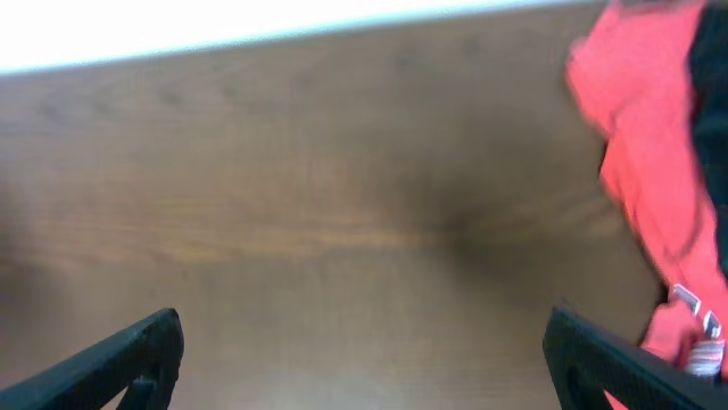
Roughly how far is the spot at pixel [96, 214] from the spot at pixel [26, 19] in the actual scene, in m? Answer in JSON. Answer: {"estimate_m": 0.327}
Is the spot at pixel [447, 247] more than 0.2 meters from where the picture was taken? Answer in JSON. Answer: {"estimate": true}
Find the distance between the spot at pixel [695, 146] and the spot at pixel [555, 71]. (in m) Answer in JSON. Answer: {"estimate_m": 0.168}
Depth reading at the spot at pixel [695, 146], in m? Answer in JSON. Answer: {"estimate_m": 0.336}
